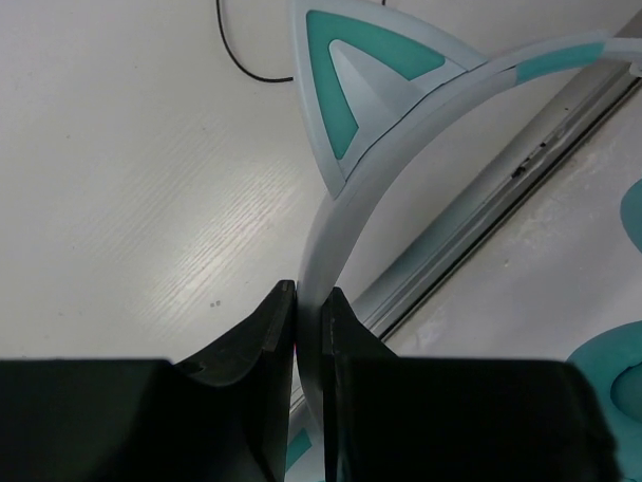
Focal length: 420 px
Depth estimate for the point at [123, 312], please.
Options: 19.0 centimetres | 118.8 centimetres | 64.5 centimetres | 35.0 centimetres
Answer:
35.0 centimetres
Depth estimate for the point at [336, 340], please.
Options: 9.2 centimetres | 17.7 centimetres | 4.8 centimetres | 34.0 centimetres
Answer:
9.2 centimetres
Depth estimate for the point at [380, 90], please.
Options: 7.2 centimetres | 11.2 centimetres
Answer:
11.2 centimetres
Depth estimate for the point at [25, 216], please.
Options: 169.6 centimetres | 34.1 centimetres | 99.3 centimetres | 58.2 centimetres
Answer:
34.1 centimetres
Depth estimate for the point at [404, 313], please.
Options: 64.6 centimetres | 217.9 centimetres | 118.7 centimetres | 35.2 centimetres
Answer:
35.2 centimetres
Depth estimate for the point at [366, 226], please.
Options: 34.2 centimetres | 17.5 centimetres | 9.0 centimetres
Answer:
34.2 centimetres
